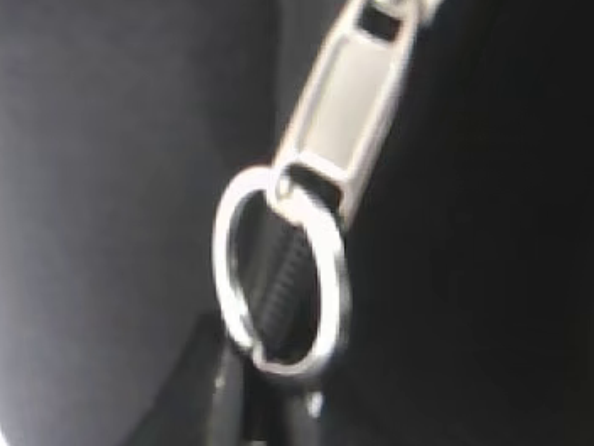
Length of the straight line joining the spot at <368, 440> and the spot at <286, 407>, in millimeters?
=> 11 mm
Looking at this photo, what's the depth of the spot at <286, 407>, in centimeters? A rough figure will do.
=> 9 cm
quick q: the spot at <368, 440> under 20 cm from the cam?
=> yep
